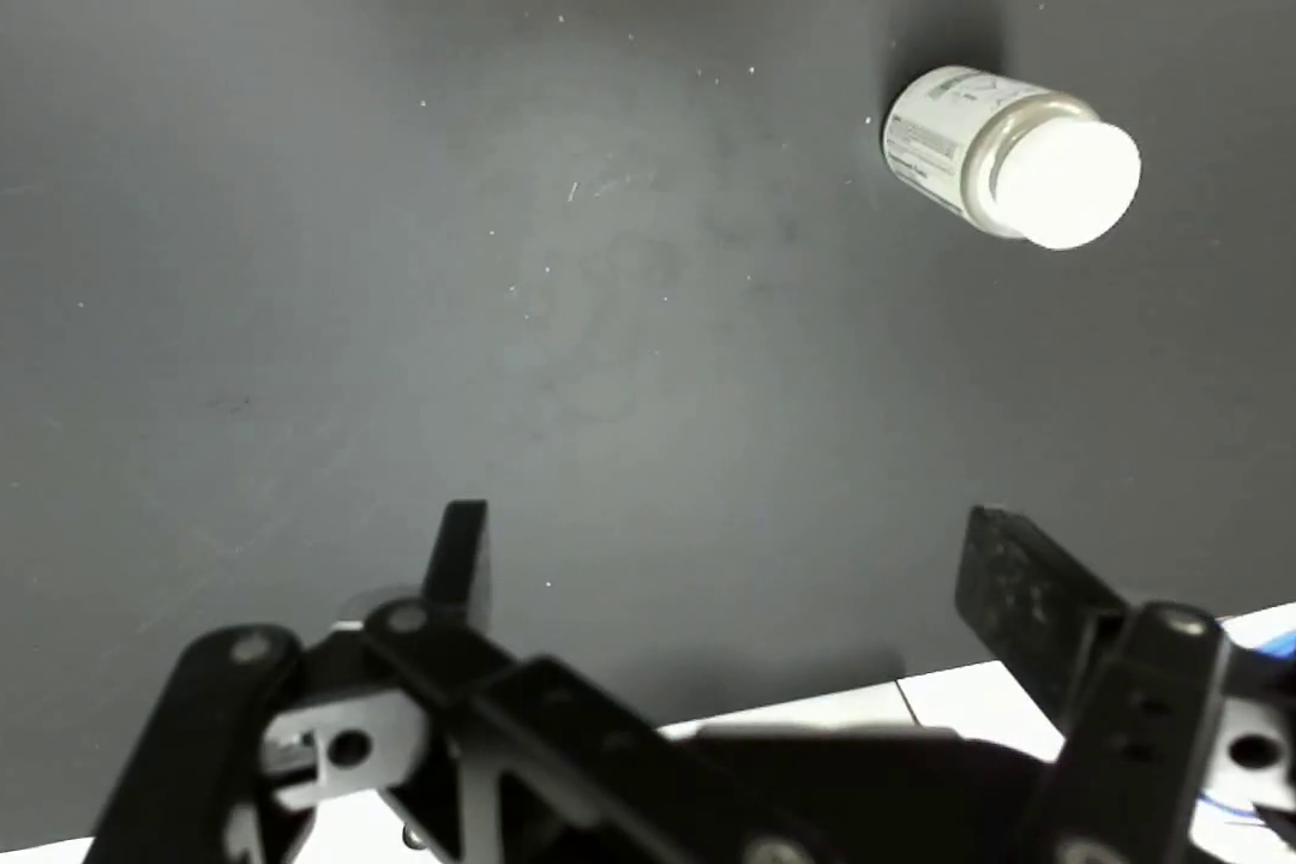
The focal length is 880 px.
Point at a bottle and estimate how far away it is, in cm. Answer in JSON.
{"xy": [953, 137], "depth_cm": 31.8}
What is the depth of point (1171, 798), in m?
0.08
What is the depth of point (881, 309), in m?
0.42
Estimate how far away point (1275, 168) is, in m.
0.40
